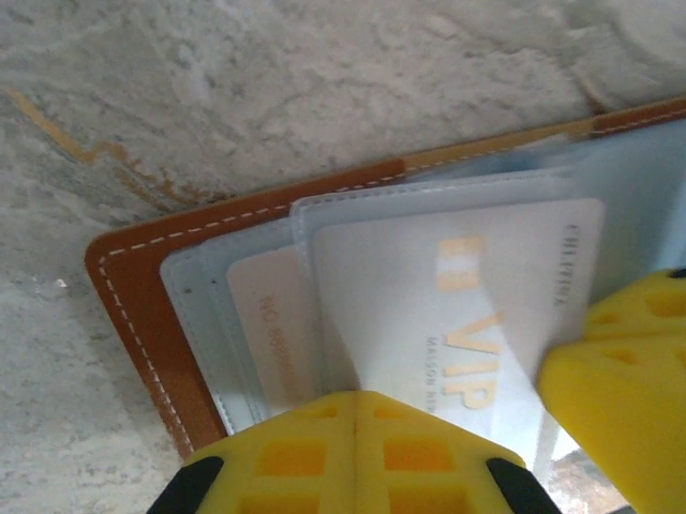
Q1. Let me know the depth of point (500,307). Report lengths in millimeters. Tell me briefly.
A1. From the viewpoint of this photo, point (500,307) is 85 mm away.

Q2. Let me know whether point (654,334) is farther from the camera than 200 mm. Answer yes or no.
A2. no

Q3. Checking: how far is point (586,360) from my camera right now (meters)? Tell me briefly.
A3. From where the picture was taken, point (586,360) is about 0.084 m away.

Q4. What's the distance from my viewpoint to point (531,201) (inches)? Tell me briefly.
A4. Point (531,201) sits 3.0 in from the camera.

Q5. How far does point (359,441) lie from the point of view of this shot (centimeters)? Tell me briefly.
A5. Point (359,441) has a depth from the camera of 6.7 cm.

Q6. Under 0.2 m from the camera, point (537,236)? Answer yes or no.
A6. yes

